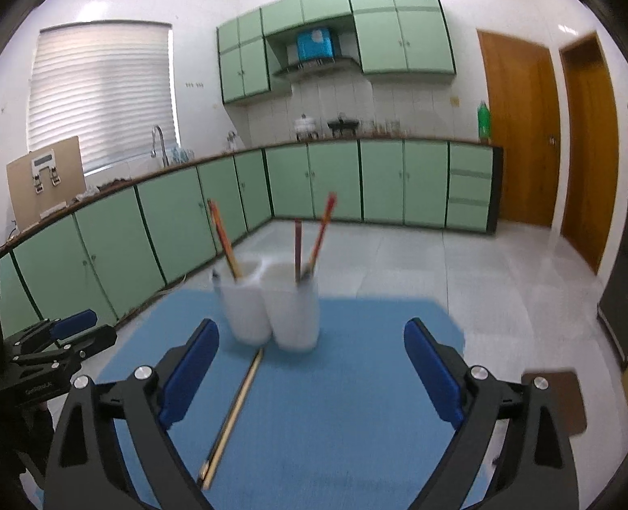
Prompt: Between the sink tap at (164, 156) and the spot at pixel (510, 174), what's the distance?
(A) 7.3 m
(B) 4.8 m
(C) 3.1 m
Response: (C) 3.1 m

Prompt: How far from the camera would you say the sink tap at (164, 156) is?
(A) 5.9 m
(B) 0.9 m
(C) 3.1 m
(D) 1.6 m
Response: (D) 1.6 m

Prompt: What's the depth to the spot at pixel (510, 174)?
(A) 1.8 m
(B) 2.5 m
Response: (A) 1.8 m

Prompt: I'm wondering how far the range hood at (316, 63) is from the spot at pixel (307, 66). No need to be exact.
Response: 0.1 m

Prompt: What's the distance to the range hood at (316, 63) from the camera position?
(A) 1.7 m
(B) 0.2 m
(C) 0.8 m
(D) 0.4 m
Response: (A) 1.7 m

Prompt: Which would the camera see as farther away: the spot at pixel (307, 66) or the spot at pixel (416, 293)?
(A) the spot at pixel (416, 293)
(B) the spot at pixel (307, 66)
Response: (B) the spot at pixel (307, 66)

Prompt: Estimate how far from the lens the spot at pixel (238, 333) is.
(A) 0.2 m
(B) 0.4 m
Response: (B) 0.4 m

